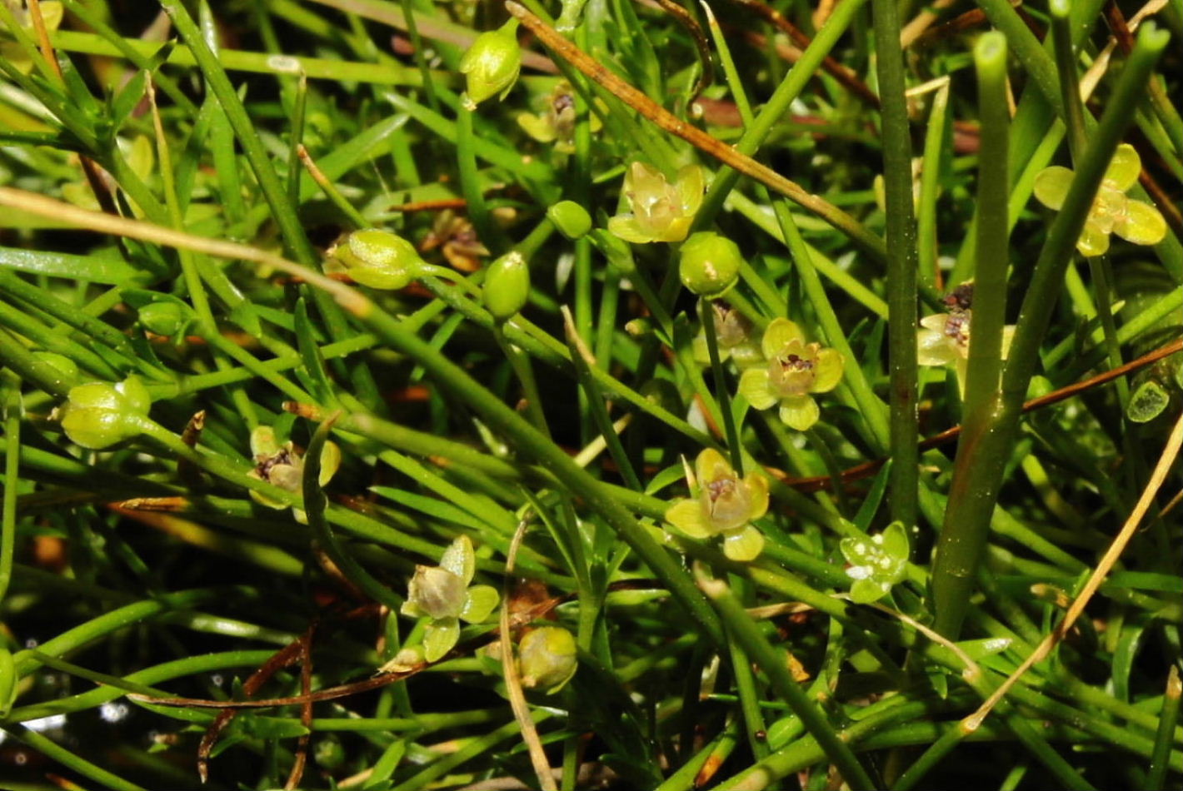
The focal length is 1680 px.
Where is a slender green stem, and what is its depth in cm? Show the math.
Location: (1028, 344)
Edges: (938, 628), (1146, 22)
Apparent size = sqrt((1146 - 938)^2 + (628 - 22)^2) = 641 px
Physical size: about 1.9 cm
Distance = focal length * physical size / apparent size = 1680 * 1.9 / 641 = 5.0 cm
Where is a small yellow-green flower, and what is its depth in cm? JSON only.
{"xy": [1107, 203], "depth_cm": 5.8}
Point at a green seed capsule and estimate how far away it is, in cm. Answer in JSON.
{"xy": [380, 259], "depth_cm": 5.7}
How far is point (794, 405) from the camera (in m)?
0.06
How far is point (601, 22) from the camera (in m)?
0.07
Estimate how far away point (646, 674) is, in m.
0.07
